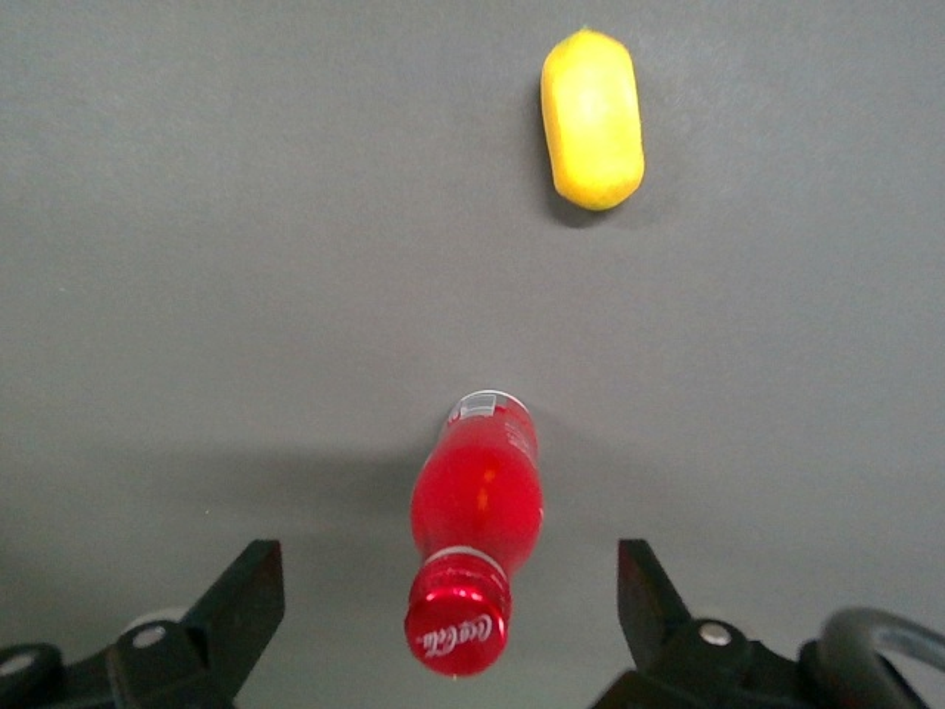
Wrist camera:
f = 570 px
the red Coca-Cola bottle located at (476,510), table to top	0.194 m.
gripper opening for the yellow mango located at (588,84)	0.045 m.
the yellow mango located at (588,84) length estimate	0.084 m.
